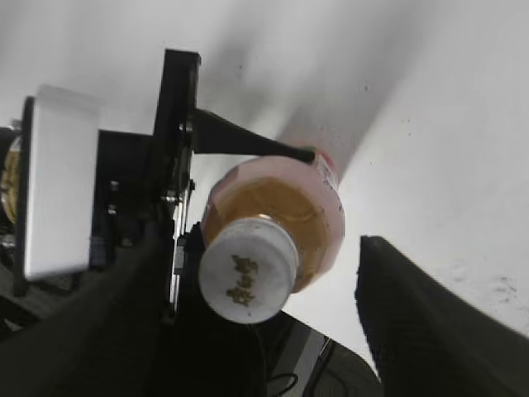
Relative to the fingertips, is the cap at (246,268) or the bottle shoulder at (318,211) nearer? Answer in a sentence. That's the cap.
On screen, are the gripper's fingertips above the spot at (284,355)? Yes.
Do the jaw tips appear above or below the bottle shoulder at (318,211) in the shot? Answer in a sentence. In the shot, the jaw tips are below the bottle shoulder at (318,211).
